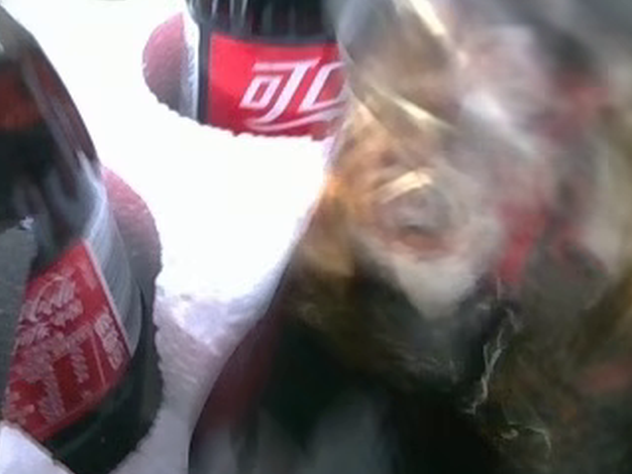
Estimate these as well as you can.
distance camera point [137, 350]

Roughly 138mm from the viewpoint.

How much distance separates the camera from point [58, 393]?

Approximately 125mm.

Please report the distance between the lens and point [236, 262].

Maybe 150mm.

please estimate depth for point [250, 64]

About 173mm from the camera.

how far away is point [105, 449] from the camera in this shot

It's 132mm away.

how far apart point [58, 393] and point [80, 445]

Straight line: 10mm.

